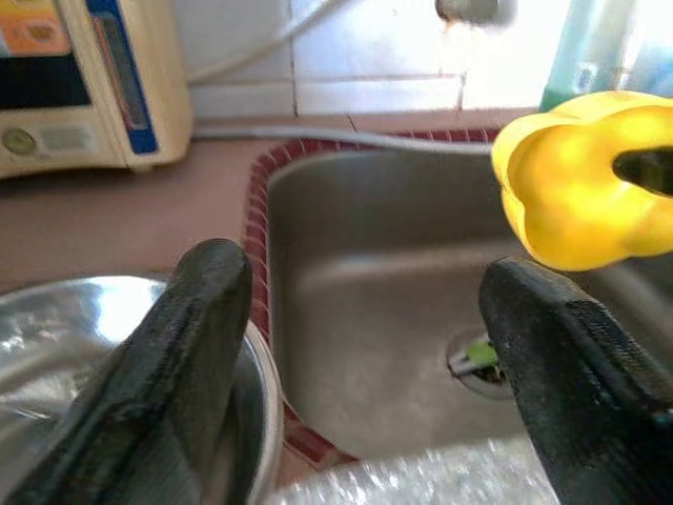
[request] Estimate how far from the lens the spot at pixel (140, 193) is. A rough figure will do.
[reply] ~32cm
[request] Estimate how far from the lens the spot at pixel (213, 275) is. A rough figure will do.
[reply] ~9cm
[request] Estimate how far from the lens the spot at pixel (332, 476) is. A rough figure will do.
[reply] ~12cm
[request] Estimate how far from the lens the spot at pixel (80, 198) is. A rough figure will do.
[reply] ~31cm
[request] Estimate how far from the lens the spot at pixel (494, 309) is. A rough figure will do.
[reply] ~10cm
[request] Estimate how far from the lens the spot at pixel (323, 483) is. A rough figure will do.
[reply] ~12cm
